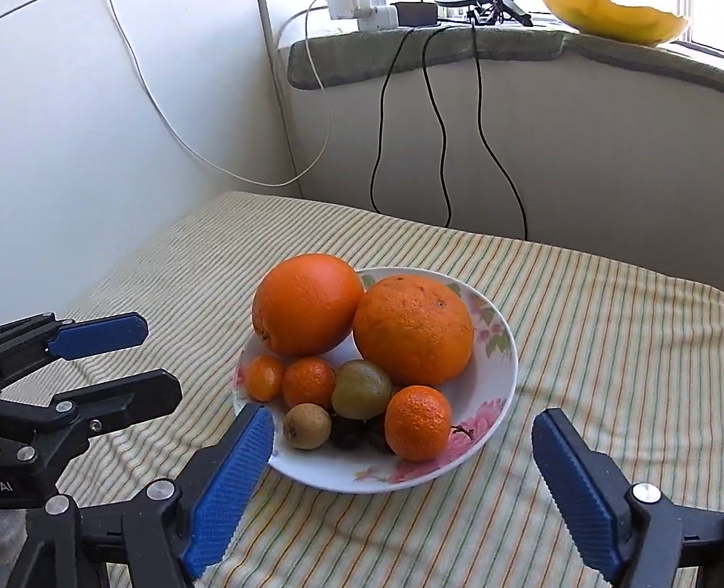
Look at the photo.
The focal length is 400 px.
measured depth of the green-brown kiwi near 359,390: 198 mm
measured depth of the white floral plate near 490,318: 241 mm
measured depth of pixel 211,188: 575 mm
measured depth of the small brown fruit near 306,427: 190 mm
